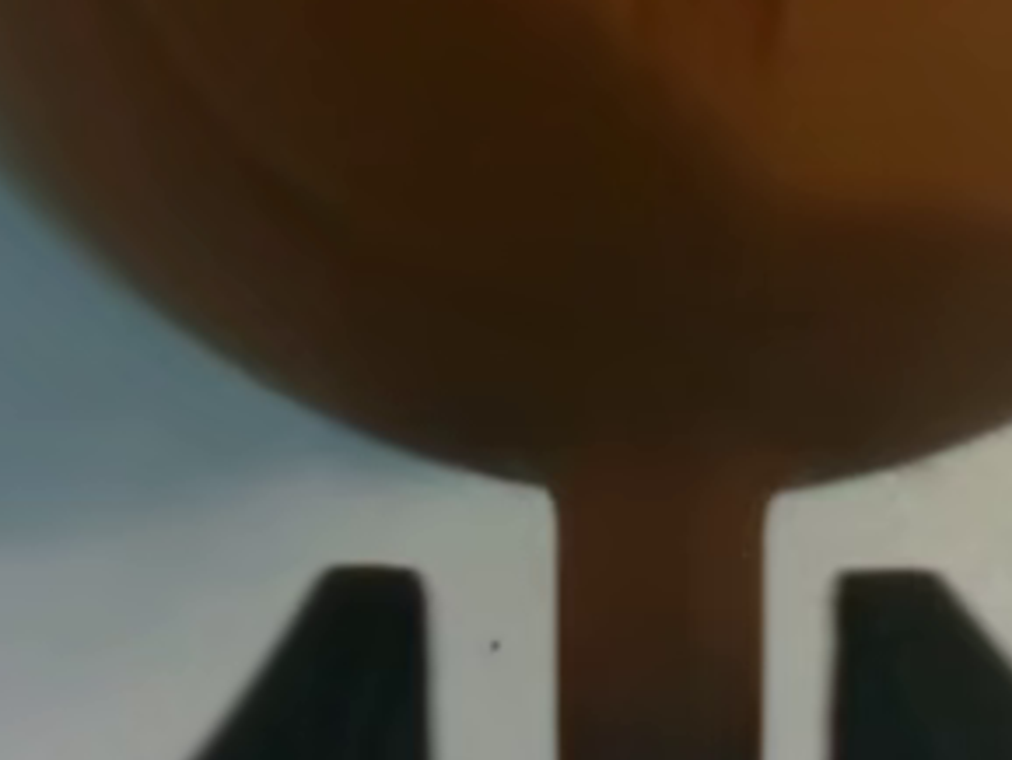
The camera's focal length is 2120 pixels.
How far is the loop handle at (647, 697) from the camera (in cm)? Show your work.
True size ≈ 1.0 cm
Edge pixels: (557, 694), (760, 701)
Apparent size = √((760 - 557)² + (701 - 694)²) = 203 px
Depth = focal length × true size / apparent size = 2120 × 1.0 / 203 = 10.4 cm
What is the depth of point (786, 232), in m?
0.098
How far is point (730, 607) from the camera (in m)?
0.107
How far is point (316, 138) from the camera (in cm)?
9.8
